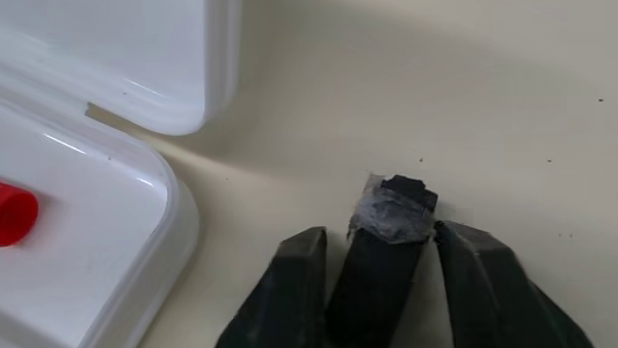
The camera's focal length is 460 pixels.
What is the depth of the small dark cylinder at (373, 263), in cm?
9.7
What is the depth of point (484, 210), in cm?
11.6
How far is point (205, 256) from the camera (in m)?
0.108
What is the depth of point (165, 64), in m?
0.097
